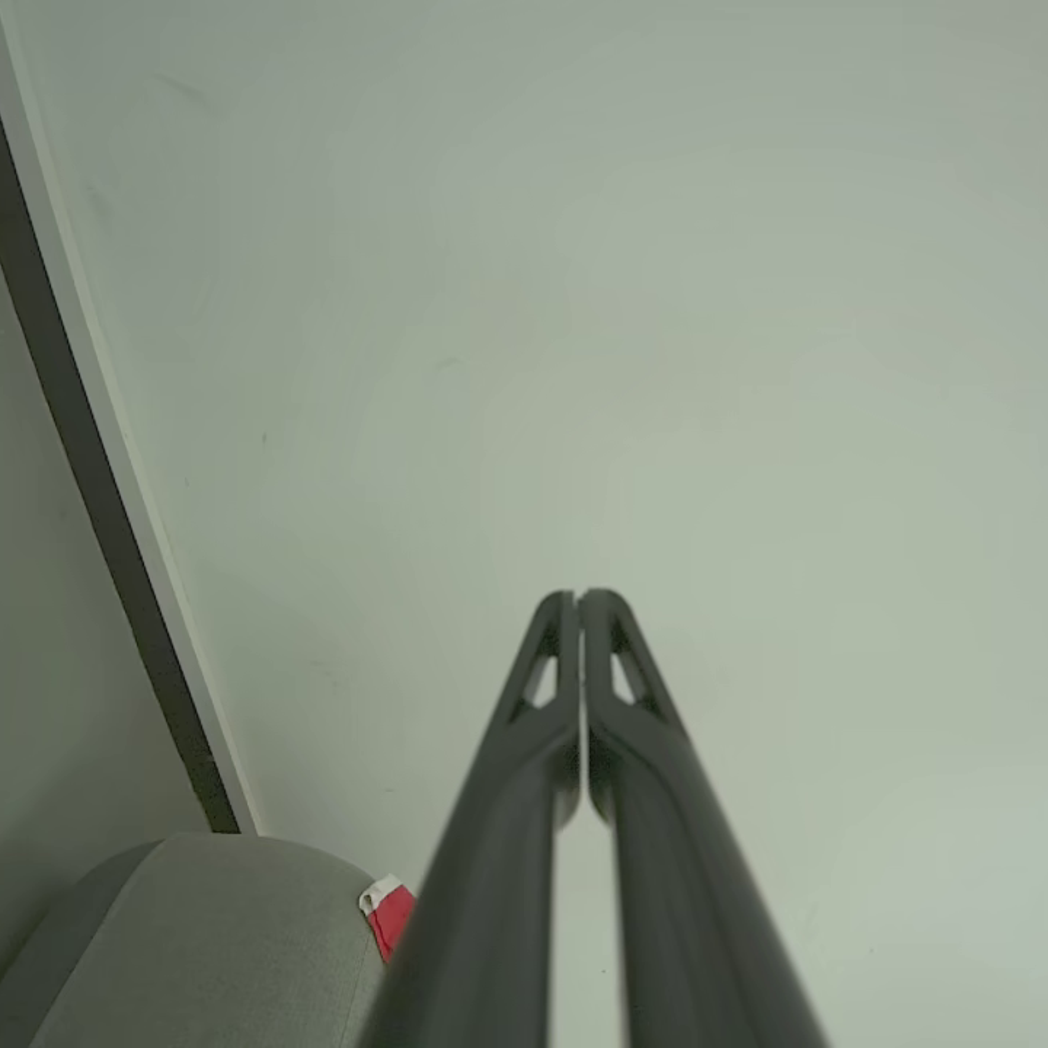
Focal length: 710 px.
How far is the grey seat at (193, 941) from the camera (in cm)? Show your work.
True size ≈ 29.5 cm
Endpoints: (28, 941), (373, 941)
Size in pixels = 373 − 28 = 345 px
Depth = focal length × true size ÷ size in pixels = 710 × 29.5 ÷ 345 = 60.7 cm
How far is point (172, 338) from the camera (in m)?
0.618
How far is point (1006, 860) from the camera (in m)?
0.943
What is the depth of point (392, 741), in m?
0.867
